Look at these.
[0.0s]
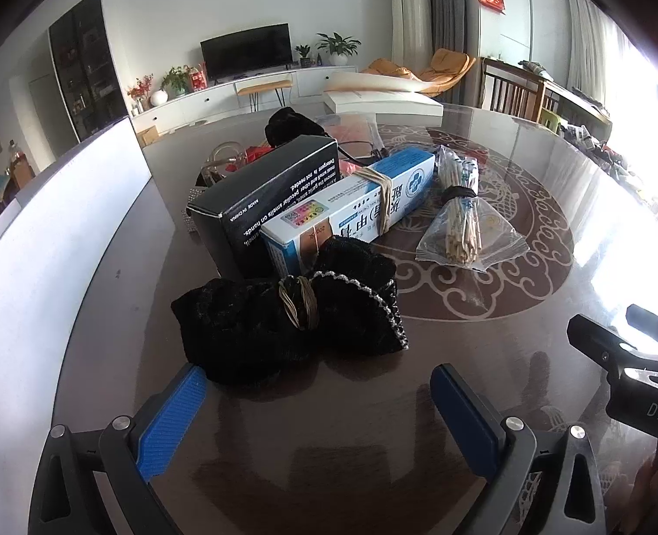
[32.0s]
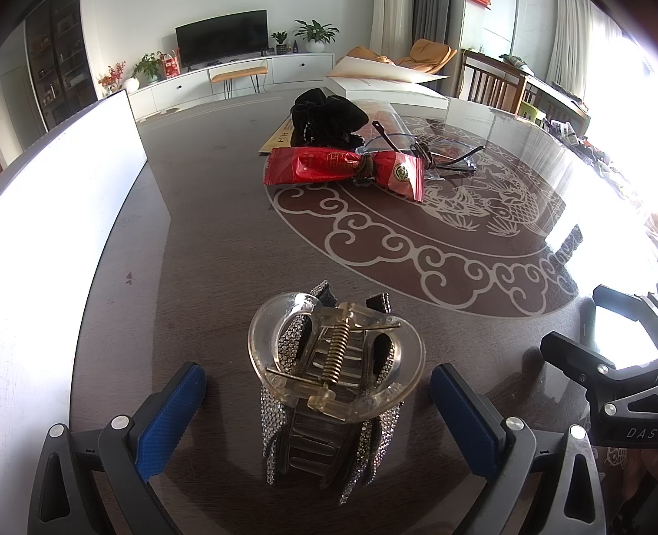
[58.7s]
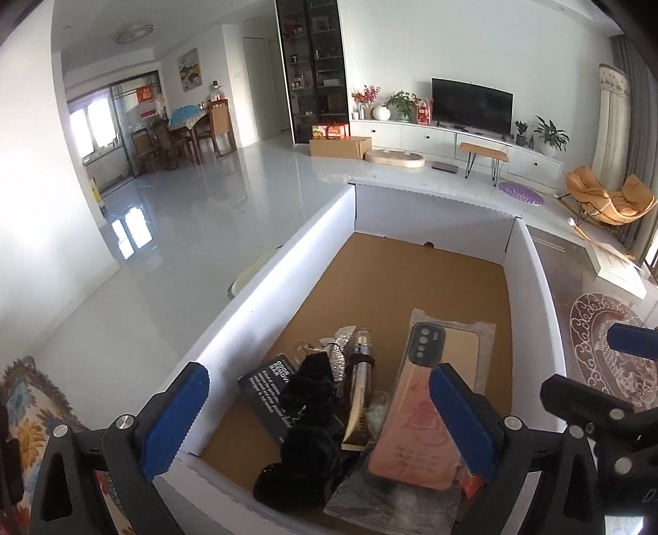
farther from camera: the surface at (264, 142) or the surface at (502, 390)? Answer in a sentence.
The surface at (264, 142) is further away.
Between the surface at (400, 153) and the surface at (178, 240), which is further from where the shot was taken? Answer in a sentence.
The surface at (400, 153) is the more distant one.
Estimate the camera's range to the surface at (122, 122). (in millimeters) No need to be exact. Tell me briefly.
3255mm.
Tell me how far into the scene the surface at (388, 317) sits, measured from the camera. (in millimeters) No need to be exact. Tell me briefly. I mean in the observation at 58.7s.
380mm.
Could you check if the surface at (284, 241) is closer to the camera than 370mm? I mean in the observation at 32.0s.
yes
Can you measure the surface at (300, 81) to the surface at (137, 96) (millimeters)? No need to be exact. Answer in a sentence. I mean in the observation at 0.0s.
I'd say 2303mm.
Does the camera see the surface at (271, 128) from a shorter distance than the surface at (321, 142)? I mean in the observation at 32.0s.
no
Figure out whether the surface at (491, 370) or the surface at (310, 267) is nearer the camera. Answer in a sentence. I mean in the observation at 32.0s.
The surface at (491, 370) is the nearer one.
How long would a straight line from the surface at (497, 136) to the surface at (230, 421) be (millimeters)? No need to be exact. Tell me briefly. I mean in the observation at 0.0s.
Close to 708mm.
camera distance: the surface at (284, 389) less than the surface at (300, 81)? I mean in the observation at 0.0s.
yes
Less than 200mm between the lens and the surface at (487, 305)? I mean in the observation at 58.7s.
no
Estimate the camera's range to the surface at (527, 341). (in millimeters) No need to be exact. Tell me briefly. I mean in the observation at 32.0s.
Depth: 136mm.
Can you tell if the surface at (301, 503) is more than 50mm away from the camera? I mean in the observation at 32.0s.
yes
